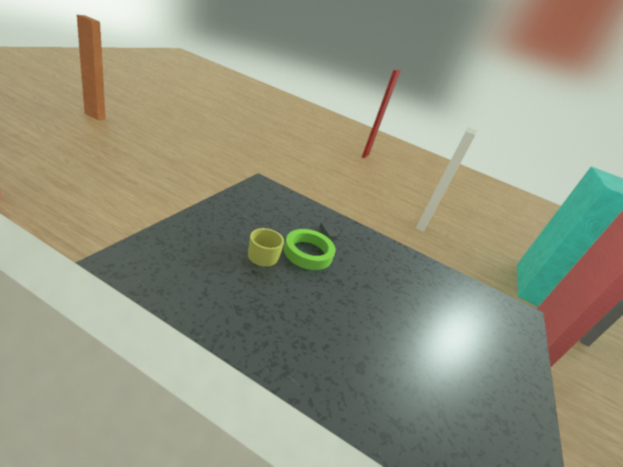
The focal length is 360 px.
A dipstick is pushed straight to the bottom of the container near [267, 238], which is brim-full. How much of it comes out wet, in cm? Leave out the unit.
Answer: 4
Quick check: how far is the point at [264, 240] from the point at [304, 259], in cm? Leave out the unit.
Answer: 9
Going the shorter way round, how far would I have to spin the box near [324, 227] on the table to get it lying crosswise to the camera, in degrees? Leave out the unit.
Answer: 68
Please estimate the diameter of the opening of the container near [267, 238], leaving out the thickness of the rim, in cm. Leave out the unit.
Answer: 6
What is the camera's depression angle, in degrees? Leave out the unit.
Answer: 33
